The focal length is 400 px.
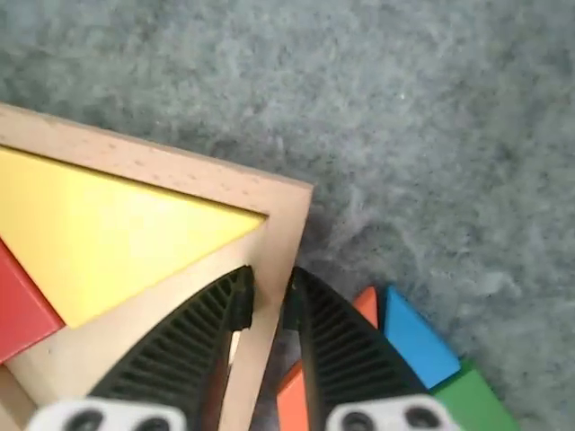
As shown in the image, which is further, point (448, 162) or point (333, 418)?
point (448, 162)

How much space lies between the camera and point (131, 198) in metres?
0.11

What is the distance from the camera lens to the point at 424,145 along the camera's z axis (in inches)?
4.83

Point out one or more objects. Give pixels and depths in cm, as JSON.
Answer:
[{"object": "yellow triangle", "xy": [118, 234], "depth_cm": 11.6}, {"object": "tray", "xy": [135, 158], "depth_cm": 11.1}]

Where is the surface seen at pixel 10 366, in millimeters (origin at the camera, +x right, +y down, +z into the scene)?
(-98, 52, 138)

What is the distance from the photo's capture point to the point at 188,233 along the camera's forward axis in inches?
4.53

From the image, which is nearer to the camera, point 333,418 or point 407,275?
point 333,418

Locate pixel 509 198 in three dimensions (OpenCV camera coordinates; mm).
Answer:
(66, -5, 126)

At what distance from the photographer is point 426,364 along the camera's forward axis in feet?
0.43

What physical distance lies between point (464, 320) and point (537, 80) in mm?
77

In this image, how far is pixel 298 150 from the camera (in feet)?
0.40

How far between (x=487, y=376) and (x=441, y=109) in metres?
0.09

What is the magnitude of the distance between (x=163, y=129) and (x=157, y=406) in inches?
3.09

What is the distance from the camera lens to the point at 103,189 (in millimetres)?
113

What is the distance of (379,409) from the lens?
0.244 feet

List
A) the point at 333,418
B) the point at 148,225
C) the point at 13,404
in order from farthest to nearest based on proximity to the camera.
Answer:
the point at 13,404
the point at 148,225
the point at 333,418

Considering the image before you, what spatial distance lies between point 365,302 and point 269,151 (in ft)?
0.18

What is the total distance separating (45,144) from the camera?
4.39 inches
